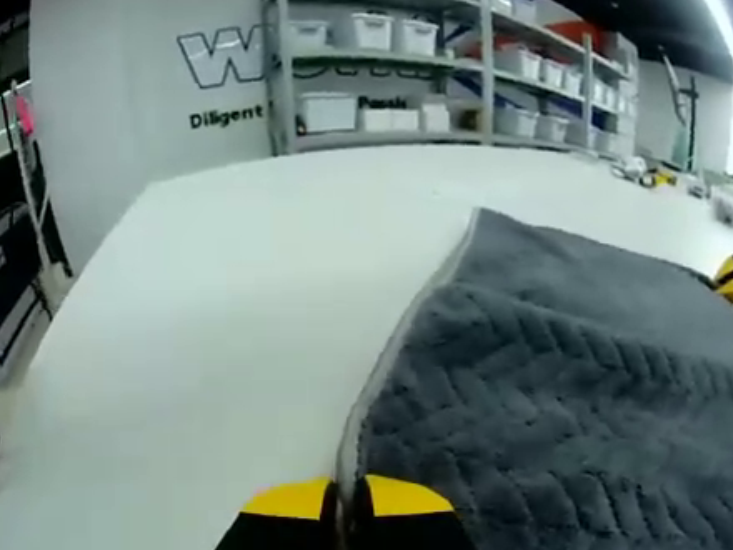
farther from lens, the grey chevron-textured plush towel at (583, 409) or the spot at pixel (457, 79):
The spot at pixel (457, 79).
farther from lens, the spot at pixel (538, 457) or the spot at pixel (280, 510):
The spot at pixel (538, 457).
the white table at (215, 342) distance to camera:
202 millimetres.
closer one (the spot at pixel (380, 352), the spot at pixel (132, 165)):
The spot at pixel (380, 352).
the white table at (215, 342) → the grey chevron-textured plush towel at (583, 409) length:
210 millimetres.
